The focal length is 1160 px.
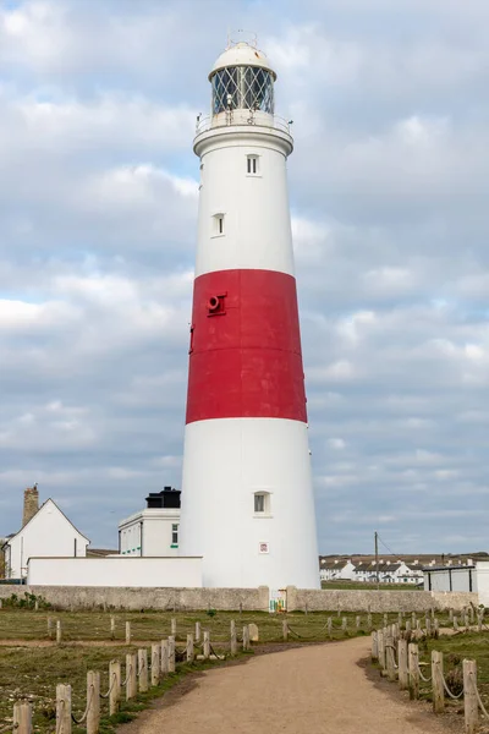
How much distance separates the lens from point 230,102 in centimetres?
4400

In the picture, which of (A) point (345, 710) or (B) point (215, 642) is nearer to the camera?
(A) point (345, 710)

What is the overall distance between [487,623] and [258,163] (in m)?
18.7

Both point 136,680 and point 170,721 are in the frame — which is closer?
point 170,721

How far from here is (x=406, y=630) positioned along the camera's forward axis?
3284 centimetres

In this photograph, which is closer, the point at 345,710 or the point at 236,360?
the point at 345,710

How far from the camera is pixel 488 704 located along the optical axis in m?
19.5

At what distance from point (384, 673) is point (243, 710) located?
233 inches

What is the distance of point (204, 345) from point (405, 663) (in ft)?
71.1

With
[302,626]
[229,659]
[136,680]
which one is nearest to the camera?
[136,680]

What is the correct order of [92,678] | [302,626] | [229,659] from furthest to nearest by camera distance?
[302,626]
[229,659]
[92,678]

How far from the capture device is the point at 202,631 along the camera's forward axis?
34.2 m

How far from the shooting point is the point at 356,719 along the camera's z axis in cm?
1838

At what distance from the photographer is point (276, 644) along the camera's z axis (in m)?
33.2

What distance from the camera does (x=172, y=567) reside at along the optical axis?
141 ft

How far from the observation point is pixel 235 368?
1625 inches

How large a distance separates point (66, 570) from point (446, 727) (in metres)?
29.2

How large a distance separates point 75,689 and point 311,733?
624 cm

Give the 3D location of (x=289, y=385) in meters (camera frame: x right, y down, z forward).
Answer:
(1.62, 0.69, 41.91)

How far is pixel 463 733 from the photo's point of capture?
55.1 feet

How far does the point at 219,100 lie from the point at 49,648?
23.6 m

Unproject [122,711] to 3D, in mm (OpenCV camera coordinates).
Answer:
(-2011, 5688, 19094)

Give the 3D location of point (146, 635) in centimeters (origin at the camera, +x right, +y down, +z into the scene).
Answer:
(-281, 767, 3303)
